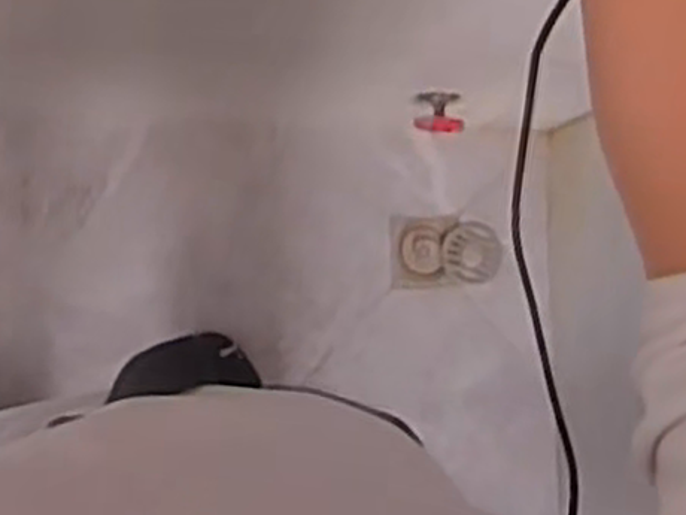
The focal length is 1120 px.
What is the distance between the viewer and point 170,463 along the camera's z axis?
0.514 meters

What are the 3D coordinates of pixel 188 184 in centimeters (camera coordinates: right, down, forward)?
(-20.7, -9.8, 149.6)

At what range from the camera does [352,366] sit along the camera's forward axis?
1.587 metres

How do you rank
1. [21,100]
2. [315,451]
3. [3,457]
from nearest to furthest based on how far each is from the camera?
[3,457] < [315,451] < [21,100]

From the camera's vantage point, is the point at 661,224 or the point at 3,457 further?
the point at 3,457

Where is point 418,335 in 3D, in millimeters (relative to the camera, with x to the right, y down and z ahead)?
(107, 110, 1610)

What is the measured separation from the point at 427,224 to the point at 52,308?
0.537m

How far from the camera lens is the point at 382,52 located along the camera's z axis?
60.53 inches

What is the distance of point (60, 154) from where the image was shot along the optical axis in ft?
4.852

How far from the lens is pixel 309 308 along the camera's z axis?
1.570 m

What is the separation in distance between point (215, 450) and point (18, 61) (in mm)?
1038

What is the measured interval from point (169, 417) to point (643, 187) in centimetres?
27.8

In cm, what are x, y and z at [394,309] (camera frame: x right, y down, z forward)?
(7.3, 7.4, 160.1)

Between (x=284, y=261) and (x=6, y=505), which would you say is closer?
(x=6, y=505)

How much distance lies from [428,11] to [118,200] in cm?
48.8

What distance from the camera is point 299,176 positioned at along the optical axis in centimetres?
154.9

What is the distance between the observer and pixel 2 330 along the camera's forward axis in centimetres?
147.7

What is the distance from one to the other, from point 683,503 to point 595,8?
169 millimetres

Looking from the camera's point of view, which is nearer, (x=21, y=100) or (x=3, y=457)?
(x=3, y=457)

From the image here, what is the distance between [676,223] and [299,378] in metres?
1.185

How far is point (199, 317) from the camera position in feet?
4.968

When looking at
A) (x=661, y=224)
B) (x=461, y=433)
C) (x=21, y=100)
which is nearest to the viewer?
(x=661, y=224)

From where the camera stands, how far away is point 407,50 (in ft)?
5.057
